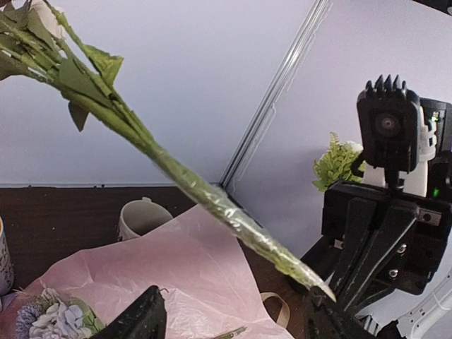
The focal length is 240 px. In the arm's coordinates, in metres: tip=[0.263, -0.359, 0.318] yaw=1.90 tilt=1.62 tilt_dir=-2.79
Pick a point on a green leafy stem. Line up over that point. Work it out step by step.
Green leafy stem: at (38, 60)
Spot straight below the gripper: below the picture
Error right in the picture: about -0.123 m
Error up in the picture: about 0.017 m
Picture right, in the arm's axes = (cos(yaw), sin(yaw)) = (cos(1.90), sin(1.90)) = (-0.323, 0.946)
Picture up, in the arm's axes = (-sin(yaw), cos(yaw)) = (-0.946, -0.323)
Move = error right * picture right + error up * picture up = -0.123 * (-0.323, 0.946) + 0.017 * (-0.946, -0.323) = (0.024, -0.122) m
New position = tip + move = (0.263, -0.359) + (0.024, -0.122) = (0.287, -0.481) m
Distance to move = sqrt(0.024^2 + (-0.122)^2) = 0.124 m
Lined up before moving (within 0.02 m)? 0.124 >= 0.02, so no
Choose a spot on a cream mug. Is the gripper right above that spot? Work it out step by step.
Cream mug: at (142, 215)
Spot straight below the gripper: below the picture
Error right in the picture: about -0.090 m
Error up in the picture: about 0.272 m
Picture right, in the arm's axes = (cos(yaw), sin(yaw)) = (cos(1.90), sin(1.90)) = (-0.323, 0.946)
Picture up, in the arm's axes = (-sin(yaw), cos(yaw)) = (-0.946, -0.323)
Move = error right * picture right + error up * picture up = -0.090 * (-0.323, 0.946) + 0.272 * (-0.946, -0.323) = (-0.228, -0.173) m
New position = tip + move = (0.263, -0.359) + (-0.228, -0.173) = (0.035, -0.532) m
Distance to move = sqrt((-0.228)^2 + (-0.173)^2) = 0.286 m
Lined up (within 0.02 m)? 0.286 >= 0.02, so no
